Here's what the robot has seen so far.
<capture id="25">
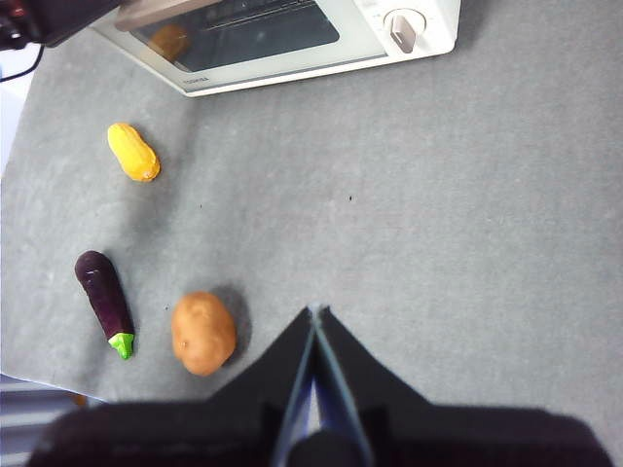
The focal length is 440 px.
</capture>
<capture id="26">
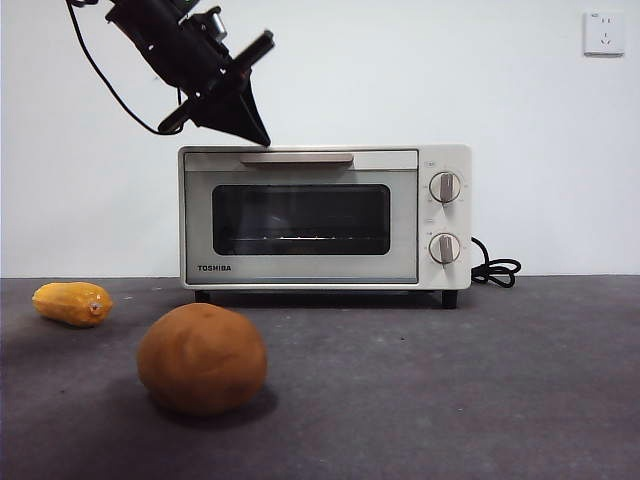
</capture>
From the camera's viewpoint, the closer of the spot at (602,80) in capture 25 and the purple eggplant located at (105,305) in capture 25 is the spot at (602,80) in capture 25.
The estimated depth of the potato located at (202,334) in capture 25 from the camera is 17.6 inches.
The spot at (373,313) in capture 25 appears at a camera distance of 16.4 inches.
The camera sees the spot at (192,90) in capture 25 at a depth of 23.1 inches.
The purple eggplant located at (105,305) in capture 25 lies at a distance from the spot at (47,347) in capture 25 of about 6.8 inches.
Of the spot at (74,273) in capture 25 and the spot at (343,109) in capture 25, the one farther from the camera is the spot at (74,273) in capture 25.
